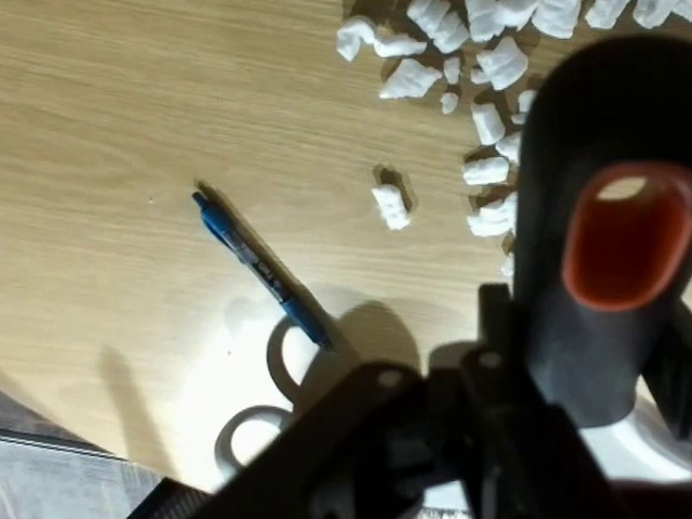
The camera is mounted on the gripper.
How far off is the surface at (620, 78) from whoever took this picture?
Approximately 9.4 centimetres.

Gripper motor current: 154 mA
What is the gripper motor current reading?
The gripper motor current is 154 mA.

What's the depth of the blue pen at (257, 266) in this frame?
About 44.8 centimetres.

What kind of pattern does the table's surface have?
Light wood grain

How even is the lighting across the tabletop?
It is uneven, with a bright glare on the lower part of the table.

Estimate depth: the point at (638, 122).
Depth: 9.3 centimetres.

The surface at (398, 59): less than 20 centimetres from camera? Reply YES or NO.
NO.

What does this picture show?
A wooden table seen from above holds a pen and scattered white foam-like pieces, with a dark object with a reddish-orange opening and black gripper parts close to the camera.

